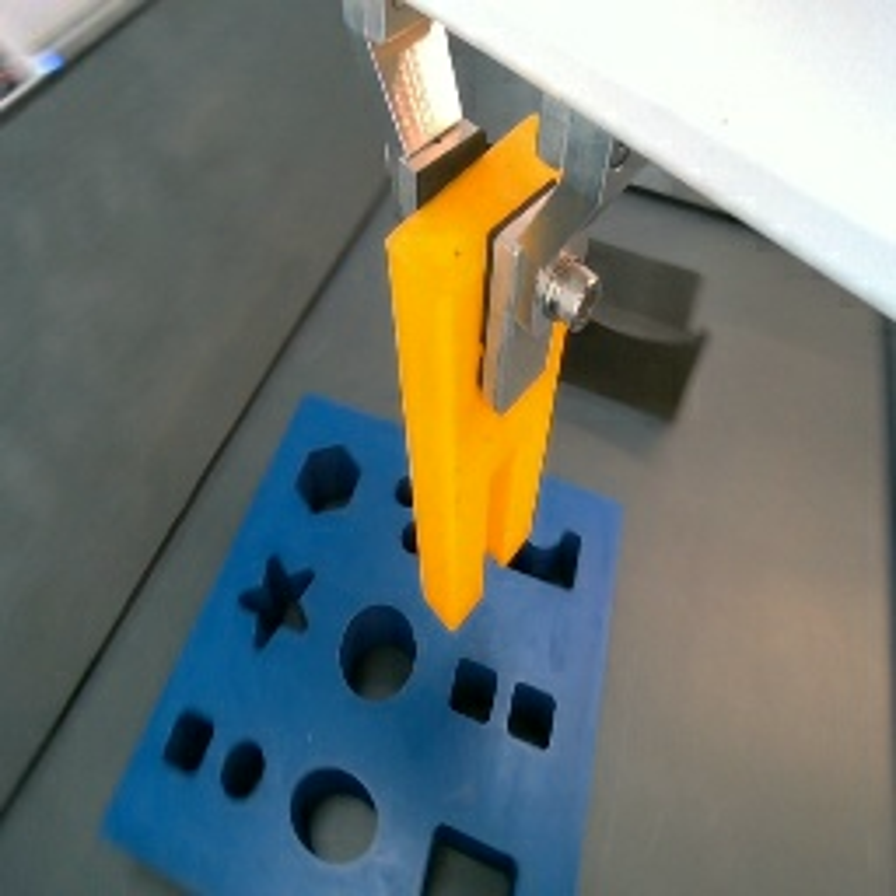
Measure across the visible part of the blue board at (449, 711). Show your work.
Physical span ≈ 22.9 cm
Opposite edges: (196, 623), (592, 761)
Apparent span = sqrt((592 - 196)^2 + (761 - 623)^2) = 419 px
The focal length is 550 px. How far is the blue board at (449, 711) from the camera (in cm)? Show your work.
Depth = focal length * physical span / apparent span = 550 * 22.9 / 419 = 30.1 cm
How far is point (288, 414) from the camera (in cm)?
45.4
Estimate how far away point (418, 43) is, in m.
0.116
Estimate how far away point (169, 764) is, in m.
0.285
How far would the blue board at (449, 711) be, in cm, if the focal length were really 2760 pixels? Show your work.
Depth = focal length * physical span / apparent span = 2760 * 22.9 / 419 = 150.8 cm
